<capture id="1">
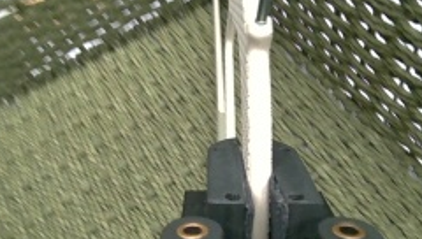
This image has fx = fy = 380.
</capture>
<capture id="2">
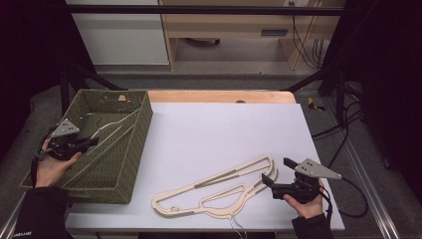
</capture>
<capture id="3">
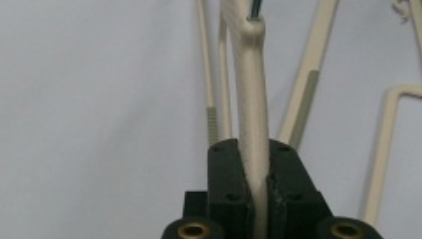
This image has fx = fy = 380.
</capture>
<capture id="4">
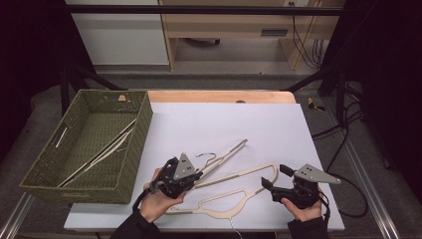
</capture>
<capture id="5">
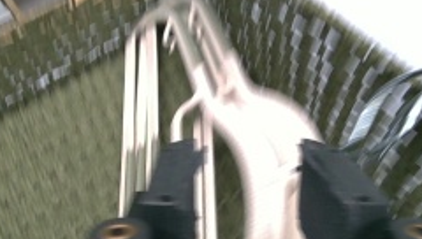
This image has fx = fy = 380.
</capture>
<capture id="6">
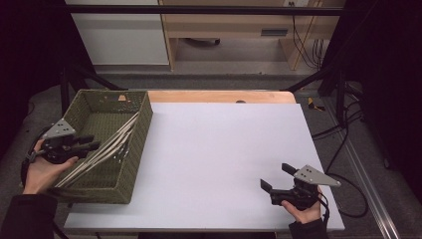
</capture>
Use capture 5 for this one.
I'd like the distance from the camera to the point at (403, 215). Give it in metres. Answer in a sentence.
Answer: The point at (403, 215) lies at roughly 0.211 m from the camera.
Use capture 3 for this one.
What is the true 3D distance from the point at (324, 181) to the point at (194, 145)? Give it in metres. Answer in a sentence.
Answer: As the crow flies, the point at (324, 181) to the point at (194, 145) is 0.079 m.
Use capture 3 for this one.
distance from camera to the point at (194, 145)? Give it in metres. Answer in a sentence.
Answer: The camera is separated from the point at (194, 145) by 0.232 m.
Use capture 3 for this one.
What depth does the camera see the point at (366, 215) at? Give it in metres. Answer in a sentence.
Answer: The point at (366, 215) appears at a camera distance of 0.191 m.
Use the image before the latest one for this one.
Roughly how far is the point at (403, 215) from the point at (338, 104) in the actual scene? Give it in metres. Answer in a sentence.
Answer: The point at (403, 215) and the point at (338, 104) are 0.073 m apart.
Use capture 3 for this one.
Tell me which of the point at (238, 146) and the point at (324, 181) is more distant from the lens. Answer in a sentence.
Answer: Of the pair the point at (238, 146) and the point at (324, 181), the one farther out is the point at (324, 181).
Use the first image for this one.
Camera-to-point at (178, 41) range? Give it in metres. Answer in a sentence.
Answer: The point at (178, 41) sits 0.300 m from the camera.
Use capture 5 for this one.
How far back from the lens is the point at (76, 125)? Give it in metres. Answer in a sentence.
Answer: By my estimate, the point at (76, 125) is 0.306 m from the camera.
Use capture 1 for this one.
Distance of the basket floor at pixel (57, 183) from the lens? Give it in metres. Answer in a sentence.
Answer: From where the picture was taken, the basket floor at pixel (57, 183) is about 0.238 m away.
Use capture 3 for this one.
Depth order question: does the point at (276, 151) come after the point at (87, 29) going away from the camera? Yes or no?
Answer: No
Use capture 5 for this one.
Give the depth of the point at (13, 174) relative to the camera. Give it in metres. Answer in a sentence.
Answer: The camera depth at the point at (13, 174) is 0.286 m.
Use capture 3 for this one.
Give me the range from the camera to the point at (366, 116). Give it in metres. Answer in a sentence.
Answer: The estimated depth of the point at (366, 116) from the camera is 0.228 m.
